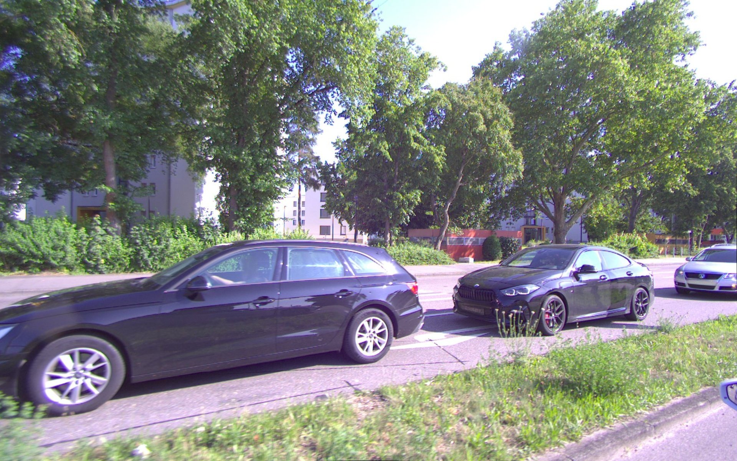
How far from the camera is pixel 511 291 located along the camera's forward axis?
603 cm

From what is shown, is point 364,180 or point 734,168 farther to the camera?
point 734,168

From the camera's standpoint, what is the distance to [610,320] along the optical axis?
6.93m

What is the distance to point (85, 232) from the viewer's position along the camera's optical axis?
14165 millimetres

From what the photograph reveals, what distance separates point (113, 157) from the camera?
49.7 feet

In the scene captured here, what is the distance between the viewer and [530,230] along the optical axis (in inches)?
2640

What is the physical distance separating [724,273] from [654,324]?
6.99 m

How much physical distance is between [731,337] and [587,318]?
2064 millimetres

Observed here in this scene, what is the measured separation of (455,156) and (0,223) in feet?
72.0

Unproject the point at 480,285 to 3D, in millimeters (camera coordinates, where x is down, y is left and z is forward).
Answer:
(825, -1800, 6254)

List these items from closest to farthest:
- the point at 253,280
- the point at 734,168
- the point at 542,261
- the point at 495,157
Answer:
the point at 253,280 → the point at 542,261 → the point at 495,157 → the point at 734,168

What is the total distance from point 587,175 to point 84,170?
117ft

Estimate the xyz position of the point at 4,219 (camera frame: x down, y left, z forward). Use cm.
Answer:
(-45, 1277, 1314)

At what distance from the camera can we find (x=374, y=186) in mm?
21053

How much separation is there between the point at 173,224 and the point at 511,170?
62.2 ft

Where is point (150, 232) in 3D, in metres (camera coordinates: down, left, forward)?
(-0.01, 8.69, 14.87)

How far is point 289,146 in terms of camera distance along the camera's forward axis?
17949 millimetres

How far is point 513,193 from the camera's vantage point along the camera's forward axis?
32991 mm

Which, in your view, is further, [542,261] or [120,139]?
[120,139]

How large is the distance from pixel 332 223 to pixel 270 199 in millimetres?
49702

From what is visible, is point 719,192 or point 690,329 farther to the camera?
point 719,192

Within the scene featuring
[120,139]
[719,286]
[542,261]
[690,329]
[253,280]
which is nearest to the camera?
[253,280]

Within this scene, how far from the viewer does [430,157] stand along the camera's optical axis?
21145 millimetres
